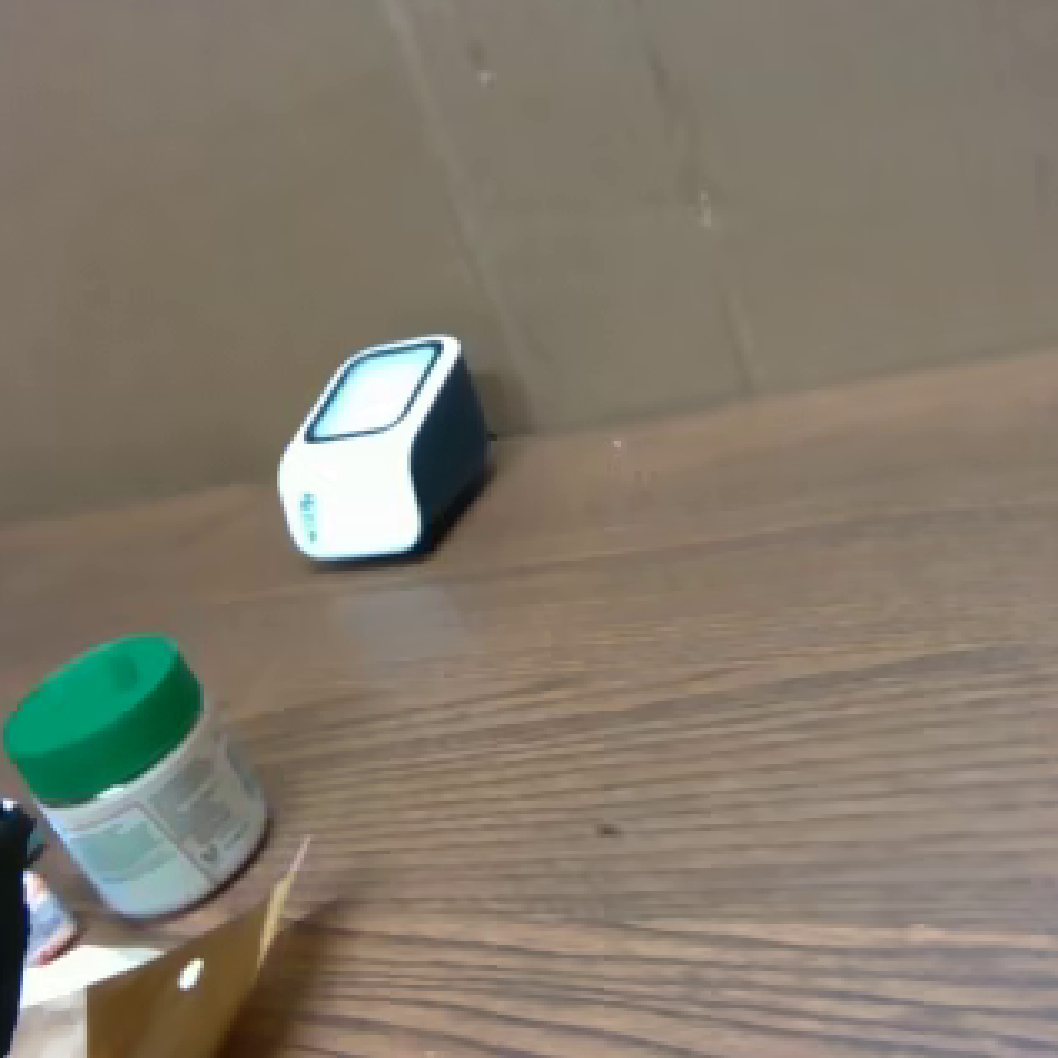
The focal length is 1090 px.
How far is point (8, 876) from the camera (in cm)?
8.8
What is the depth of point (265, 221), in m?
0.71
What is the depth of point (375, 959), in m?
0.34
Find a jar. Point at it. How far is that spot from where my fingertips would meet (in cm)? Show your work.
Where the fingertips would meet: pixel (592, 850), depth ~ 9.5 cm
Jar: pixel (118, 745), depth ~ 36.7 cm
Ahead = object depth - fingertip depth = 36.7 - 9.5 = 27.2 cm
Right of the fingertips ~ -16.2 cm
Down from the fingertips ~ 6.5 cm
Distance = sqrt(ahead**2 + right**2 + down**2) = sqrt(27.2**2 + (-16.2)**2 + 6.5**2) = 32.3 cm
